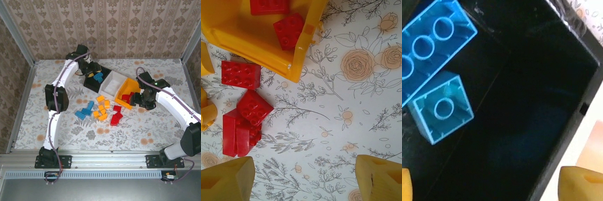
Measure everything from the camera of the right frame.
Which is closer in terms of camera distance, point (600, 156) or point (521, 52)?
point (521, 52)

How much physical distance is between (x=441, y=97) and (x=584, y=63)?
0.280 feet

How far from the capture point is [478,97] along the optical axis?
200mm

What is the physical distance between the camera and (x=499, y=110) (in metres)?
0.186

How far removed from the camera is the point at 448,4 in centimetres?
14.6

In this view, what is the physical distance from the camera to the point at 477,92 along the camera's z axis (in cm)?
19.8

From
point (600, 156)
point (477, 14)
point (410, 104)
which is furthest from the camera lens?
point (600, 156)

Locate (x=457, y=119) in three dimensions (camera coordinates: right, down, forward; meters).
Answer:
(-0.028, 0.011, 0.170)

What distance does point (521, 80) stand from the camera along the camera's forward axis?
18.6 centimetres

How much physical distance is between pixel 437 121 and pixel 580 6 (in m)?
0.175

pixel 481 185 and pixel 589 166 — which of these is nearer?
pixel 481 185

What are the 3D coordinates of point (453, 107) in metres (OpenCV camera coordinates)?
(-0.030, 0.004, 0.166)

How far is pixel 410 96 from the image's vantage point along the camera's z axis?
0.140 metres

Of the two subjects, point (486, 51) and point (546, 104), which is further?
point (486, 51)

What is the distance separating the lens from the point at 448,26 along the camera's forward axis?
14.9 cm

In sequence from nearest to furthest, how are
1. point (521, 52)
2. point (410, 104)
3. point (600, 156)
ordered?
point (410, 104) < point (521, 52) < point (600, 156)

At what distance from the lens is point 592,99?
0.159 m

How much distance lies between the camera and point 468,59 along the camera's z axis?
0.186 metres

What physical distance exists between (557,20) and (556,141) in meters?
0.064

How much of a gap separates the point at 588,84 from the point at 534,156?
0.163 feet

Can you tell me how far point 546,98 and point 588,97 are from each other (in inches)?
0.94

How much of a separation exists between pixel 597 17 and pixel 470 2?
16.1 centimetres

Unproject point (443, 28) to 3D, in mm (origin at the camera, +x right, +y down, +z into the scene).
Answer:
(-34, -41, 150)
